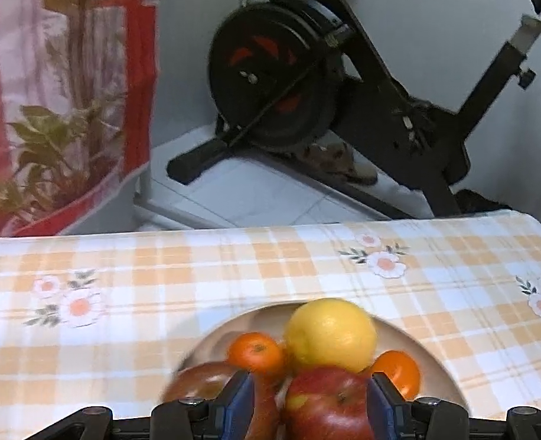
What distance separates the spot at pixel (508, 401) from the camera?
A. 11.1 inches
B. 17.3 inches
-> A
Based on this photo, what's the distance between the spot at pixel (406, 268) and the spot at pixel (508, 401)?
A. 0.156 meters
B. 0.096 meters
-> A
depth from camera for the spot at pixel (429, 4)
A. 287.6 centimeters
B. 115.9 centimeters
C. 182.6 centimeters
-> B
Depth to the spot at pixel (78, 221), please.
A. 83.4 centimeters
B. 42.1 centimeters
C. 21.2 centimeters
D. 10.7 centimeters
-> A
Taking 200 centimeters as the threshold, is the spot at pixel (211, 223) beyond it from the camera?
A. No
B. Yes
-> A
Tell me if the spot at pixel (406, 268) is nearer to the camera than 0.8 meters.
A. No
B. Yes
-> B
